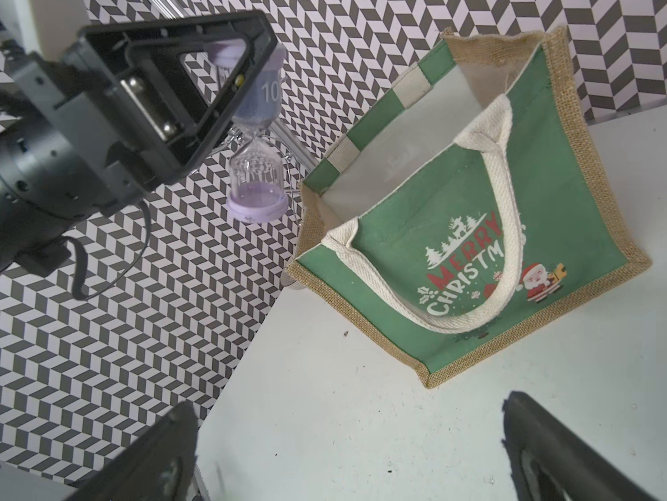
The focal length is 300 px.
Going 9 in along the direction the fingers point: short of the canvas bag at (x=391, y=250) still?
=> Nope
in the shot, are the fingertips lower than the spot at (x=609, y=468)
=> Nope
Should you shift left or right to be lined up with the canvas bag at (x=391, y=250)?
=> Right
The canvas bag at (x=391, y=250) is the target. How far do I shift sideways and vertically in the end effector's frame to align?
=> Right 1.8 in, then down 1.1 in
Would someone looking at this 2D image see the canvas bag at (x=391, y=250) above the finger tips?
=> Yep
